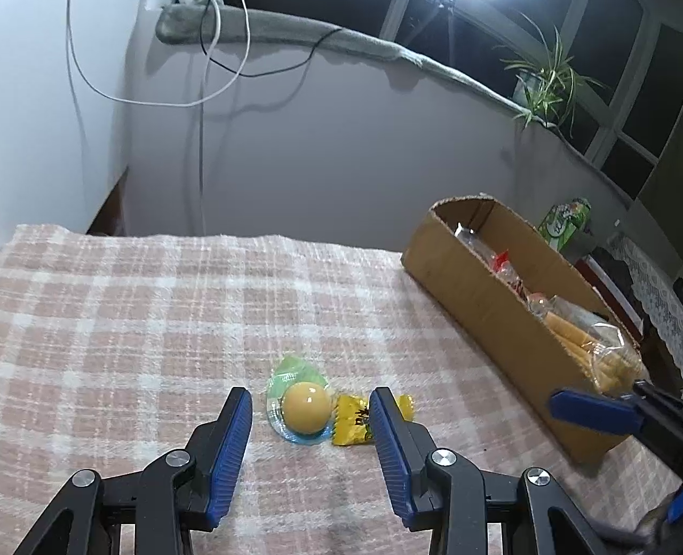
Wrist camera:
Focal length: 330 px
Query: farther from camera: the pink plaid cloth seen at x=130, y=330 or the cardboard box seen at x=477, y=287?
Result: The more distant is the cardboard box.
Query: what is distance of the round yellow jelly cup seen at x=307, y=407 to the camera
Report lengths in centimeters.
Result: Roughly 15.1 centimeters from the viewpoint.
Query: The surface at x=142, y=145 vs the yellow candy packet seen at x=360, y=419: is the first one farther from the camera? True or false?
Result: True
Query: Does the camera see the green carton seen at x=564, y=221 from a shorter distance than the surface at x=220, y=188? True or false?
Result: False
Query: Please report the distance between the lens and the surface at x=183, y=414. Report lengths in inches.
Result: I'd say 5.4 inches.
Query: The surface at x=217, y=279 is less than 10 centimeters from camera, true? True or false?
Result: False
